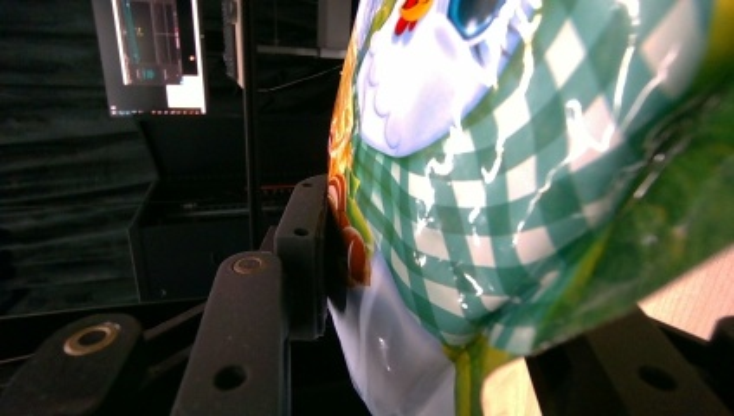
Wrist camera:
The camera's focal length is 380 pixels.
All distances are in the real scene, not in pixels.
[request] Say how far the spot at (428, 279) is from the spot at (255, 234). Answer in a sentence.
[reply] I'd say 1.39 m.
[request] Which is closer to where the photo was taken from, the spot at (428, 279) or the spot at (113, 240)? Answer in a sentence.
[reply] The spot at (428, 279) is in front.
[request] Which is the closer of the two, the spot at (106, 174) or the spot at (255, 234)? Tell me briefly.
[reply] The spot at (255, 234), by the look of it.
[request] Depth reading at the spot at (94, 92)? Tell me briefly.
[reply] About 2.02 m from the camera.
[request] need distance the spot at (106, 174) to the spot at (113, 240)
Answer in a sentence.
[reply] I get 0.42 m.
[request] If I'm looking through this camera, how far away is the spot at (56, 110)? Tell me briefly.
[reply] Maybe 2.00 m.
[request] Estimate depth: the spot at (272, 26). Answer in a sentence.
[reply] The spot at (272, 26) sits about 1.95 m away.
